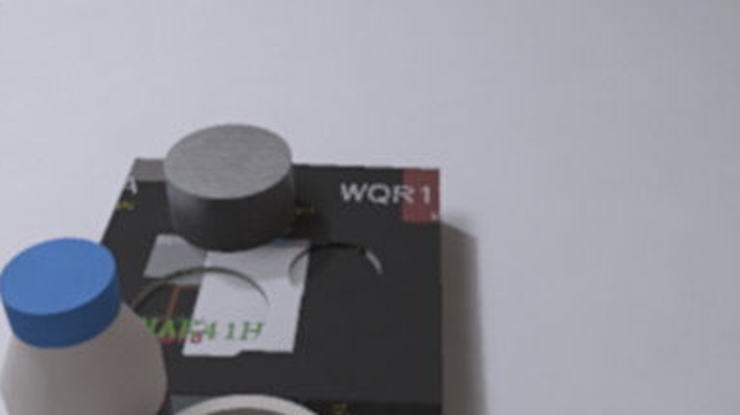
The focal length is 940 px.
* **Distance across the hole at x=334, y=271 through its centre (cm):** 3.7 centimeters
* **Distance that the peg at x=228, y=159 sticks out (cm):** 2.9 centimeters
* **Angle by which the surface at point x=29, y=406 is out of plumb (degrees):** 22 degrees
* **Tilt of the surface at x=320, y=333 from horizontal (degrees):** 0 degrees
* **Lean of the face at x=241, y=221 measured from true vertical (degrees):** 0 degrees
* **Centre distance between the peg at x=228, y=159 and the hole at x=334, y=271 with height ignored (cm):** 5.8 centimeters
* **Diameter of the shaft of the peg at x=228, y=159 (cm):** 5.3 centimeters
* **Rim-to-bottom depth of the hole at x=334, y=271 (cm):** 0.4 centimeters
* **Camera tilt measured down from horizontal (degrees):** 39 degrees
